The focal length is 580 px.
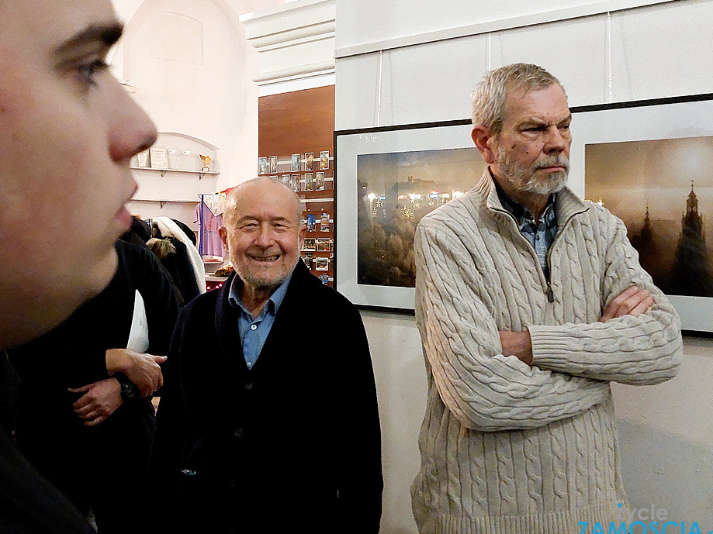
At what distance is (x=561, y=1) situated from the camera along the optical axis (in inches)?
92.7

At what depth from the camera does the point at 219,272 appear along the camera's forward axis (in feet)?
23.5

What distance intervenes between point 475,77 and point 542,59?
299 millimetres

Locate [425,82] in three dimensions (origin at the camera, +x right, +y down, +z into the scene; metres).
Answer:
(0.32, -0.86, 2.70)

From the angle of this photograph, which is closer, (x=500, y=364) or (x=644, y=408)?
(x=500, y=364)

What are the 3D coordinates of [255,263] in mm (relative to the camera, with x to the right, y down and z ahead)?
(-363, -11, 2095)

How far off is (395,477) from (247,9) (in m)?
9.02

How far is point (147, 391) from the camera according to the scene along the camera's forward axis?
2.23 meters

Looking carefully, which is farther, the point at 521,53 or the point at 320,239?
the point at 320,239

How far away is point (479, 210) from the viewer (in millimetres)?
1769

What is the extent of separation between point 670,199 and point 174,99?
8.81 meters

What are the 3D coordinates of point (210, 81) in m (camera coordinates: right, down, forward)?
(-2.48, -3.15, 9.88)

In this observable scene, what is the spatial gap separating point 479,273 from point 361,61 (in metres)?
1.65

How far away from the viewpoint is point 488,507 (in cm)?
162

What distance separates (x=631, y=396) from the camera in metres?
2.20

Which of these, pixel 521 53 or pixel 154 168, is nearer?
pixel 521 53

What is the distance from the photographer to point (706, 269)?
205 centimetres

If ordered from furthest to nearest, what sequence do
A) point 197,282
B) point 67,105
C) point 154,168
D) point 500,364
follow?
point 154,168, point 197,282, point 500,364, point 67,105

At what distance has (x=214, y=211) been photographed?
9096 mm

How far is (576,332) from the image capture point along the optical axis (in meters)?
1.58

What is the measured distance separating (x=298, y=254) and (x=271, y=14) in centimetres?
227

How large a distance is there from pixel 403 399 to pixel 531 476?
1214 mm

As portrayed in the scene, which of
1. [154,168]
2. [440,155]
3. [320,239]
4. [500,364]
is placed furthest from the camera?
[154,168]
